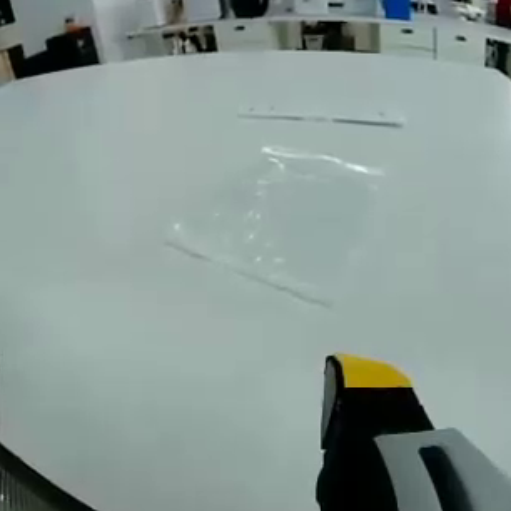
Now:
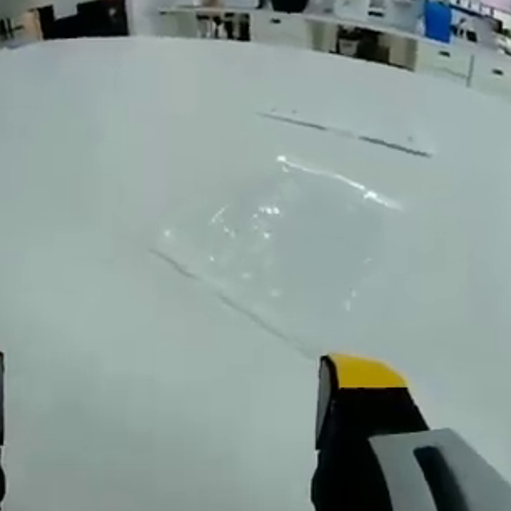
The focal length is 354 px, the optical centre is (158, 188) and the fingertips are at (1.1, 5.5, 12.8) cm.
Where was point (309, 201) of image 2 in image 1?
[297, 183]
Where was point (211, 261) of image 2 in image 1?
[217, 243]
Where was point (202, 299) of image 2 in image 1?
[216, 276]
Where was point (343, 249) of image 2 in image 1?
[334, 217]
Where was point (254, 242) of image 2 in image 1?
[254, 224]
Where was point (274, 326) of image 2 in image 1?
[284, 286]
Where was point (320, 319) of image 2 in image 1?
[325, 278]
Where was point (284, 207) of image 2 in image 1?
[275, 191]
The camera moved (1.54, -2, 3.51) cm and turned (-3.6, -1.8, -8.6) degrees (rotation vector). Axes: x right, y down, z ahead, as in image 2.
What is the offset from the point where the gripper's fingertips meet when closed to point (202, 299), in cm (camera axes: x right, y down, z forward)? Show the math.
In image 1: (216, 276)
Lens distortion: small
Corrected for the turn = (216, 276) rotated by (3.6, 1.8, 8.6) degrees = (214, 262)
Shift in y = 262 - 299 = -37 px
Pixels from centre = 262 - 188 = 74 px
Depth = (focal length * move down - pixels from centre * move ahead) / shift = (354 * (-2) - 74 * 3.51) / (-37) = (-708 - 259.74) / (-37) = -967.74 / (-37) = 26.2 cm
Right of the camera: about 3.4 cm
Down from the camera: about 8.6 cm
From the fingertips = (right, down, depth) - fingertips = (3.4, 8.6, 26.2) - (1.1, 5.5, 12.8) = (2.3, 3.1, 13.4) cm
Would the fingertips close on that exact spot? no
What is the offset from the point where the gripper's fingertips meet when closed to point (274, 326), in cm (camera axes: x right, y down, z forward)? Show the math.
In image 1: (284, 286)
Lens distortion: too large to triangulate
Depth: about 22.6 cm
Right of the camera: about 8.1 cm
Down from the camera: about 9.7 cm
From the fingertips = (right, down, depth) - fingertips = (8.1, 9.7, 22.6) - (1.1, 5.5, 12.8) = (7.0, 4.2, 9.8) cm
Would the fingertips close on that exact spot? no
